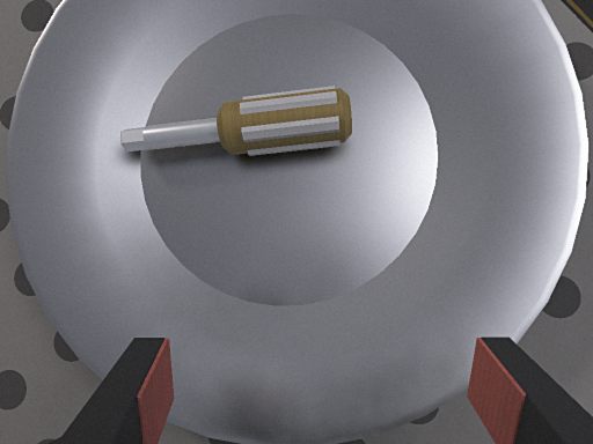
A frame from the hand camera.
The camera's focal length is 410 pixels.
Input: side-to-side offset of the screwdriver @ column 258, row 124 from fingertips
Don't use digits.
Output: left: two centimetres
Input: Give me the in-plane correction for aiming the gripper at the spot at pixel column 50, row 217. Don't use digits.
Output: left: ten centimetres / up: two centimetres
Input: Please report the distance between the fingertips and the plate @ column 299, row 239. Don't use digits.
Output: eight centimetres
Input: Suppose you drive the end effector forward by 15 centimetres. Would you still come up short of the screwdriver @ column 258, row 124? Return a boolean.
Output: false
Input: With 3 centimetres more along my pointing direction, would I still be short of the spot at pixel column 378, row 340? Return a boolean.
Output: true
